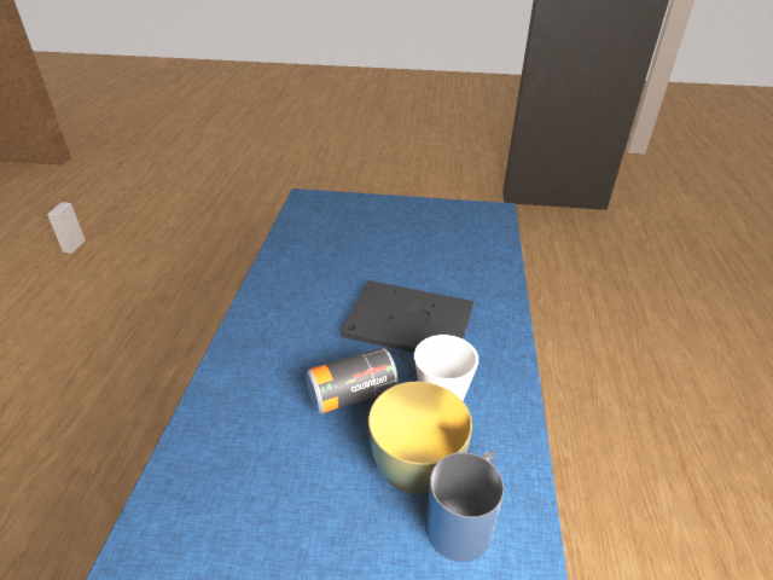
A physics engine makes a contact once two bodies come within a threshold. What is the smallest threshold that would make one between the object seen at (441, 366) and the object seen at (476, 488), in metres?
0.109 metres.
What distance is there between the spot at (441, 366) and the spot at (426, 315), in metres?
0.145 metres.
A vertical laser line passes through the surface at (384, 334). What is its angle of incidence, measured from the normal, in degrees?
1 deg.
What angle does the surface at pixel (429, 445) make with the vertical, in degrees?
90 deg.
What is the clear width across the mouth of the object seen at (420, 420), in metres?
0.127 metres.
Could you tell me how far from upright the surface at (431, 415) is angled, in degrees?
11 deg.
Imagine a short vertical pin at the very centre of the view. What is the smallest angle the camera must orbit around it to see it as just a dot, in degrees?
52 deg.
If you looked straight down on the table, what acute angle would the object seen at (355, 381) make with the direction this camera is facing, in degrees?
65 deg.
